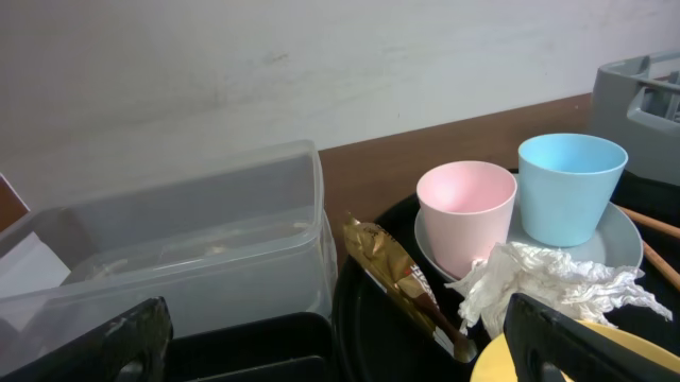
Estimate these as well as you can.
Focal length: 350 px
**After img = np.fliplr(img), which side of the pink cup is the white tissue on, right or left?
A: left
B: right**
A: left

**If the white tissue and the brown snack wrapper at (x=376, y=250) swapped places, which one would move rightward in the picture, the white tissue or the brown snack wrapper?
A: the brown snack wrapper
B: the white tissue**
A: the brown snack wrapper

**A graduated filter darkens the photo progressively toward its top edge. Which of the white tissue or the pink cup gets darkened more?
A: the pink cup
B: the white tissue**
A: the pink cup

